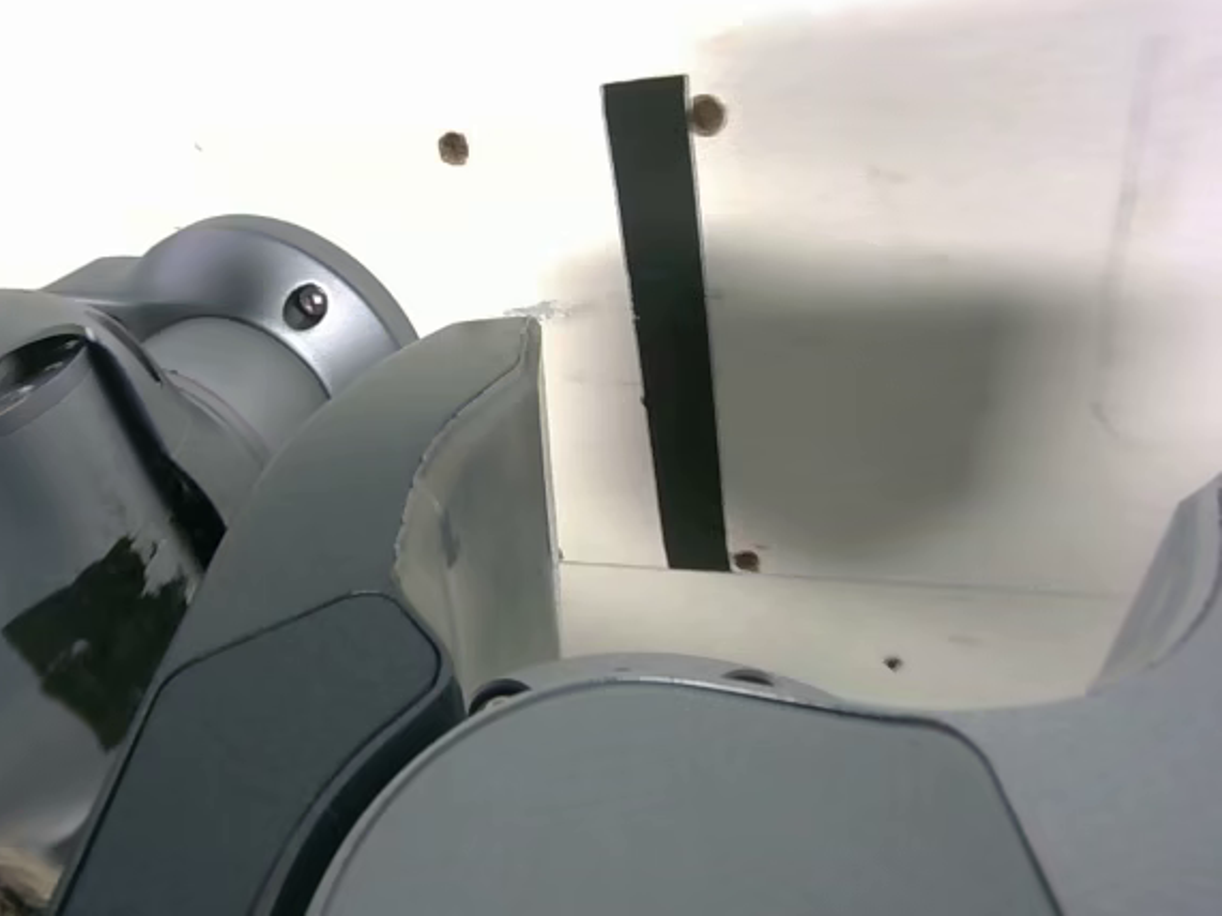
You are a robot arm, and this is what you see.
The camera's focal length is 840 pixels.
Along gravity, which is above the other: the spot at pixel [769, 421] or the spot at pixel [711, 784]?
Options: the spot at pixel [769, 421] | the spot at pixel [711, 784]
the spot at pixel [711, 784]

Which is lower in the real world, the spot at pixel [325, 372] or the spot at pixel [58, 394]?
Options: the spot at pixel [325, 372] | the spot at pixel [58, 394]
the spot at pixel [325, 372]

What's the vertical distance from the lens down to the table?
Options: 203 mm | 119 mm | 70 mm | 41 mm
203 mm

